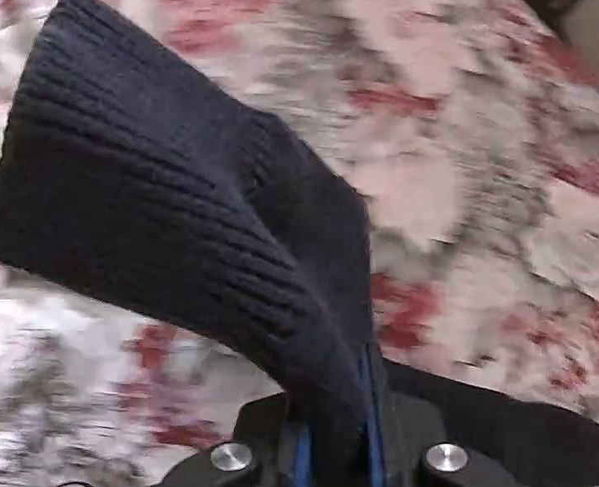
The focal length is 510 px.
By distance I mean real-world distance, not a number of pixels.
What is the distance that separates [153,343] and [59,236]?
5.81 inches

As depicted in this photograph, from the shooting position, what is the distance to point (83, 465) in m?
0.18

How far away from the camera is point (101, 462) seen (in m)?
0.18

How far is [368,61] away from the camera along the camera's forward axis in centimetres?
29.5

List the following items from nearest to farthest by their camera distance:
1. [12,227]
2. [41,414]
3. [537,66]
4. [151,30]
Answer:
[12,227]
[41,414]
[151,30]
[537,66]

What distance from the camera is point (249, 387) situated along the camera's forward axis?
22.6 cm

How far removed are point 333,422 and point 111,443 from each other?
0.453 ft

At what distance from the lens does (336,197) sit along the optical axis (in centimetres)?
13.6

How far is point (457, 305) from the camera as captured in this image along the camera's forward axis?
0.27 m

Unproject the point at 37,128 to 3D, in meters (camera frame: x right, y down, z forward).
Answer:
(-0.040, -0.017, 0.069)

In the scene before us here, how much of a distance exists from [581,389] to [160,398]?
0.856 feet

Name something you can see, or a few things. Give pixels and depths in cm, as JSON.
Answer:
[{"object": "floral bedsheet", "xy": [511, 120], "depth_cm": 32.8}]

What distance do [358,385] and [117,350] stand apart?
14.2cm

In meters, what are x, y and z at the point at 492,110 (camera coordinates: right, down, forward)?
(0.130, -0.091, 0.324)

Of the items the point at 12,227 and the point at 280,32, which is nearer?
the point at 12,227

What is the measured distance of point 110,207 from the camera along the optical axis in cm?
7.6

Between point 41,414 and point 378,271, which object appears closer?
point 41,414

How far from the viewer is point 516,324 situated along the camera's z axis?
0.29m
